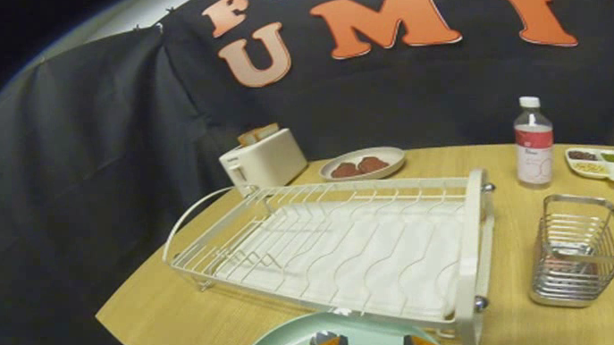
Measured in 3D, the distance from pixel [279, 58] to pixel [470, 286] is 96.6 centimeters.
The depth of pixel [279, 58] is 93.1 centimeters.
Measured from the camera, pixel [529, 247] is 26.4 centimeters away.
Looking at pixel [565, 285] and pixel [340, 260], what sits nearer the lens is pixel [565, 285].
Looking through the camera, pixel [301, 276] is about 37.7 centimeters away.
